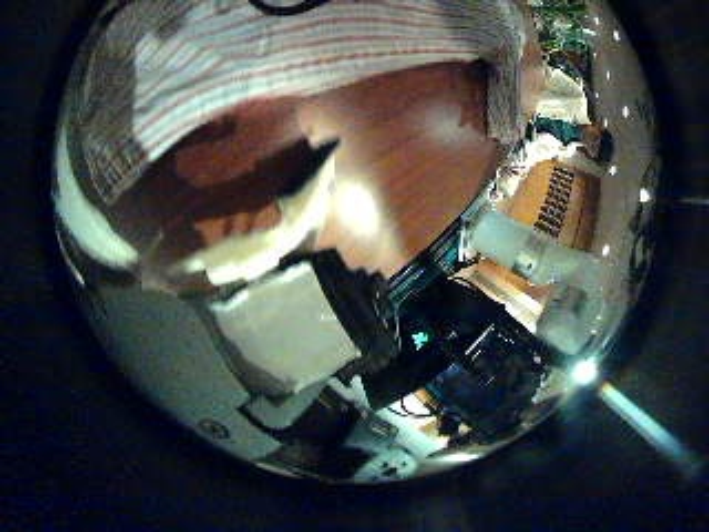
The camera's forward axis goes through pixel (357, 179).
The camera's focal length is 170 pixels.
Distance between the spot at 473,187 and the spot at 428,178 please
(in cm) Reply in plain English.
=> Just about 8 cm.
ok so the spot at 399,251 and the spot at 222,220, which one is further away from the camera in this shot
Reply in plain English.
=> The spot at 399,251 is the farther one.
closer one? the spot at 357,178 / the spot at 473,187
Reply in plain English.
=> The spot at 357,178, it seems.
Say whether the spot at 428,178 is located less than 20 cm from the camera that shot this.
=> Yes.
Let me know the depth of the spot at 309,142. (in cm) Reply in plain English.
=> Estimated at 6 cm.
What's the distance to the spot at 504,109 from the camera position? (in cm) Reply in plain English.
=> Looks like 11 cm.
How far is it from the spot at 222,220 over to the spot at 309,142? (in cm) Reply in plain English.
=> I'd say 5 cm.
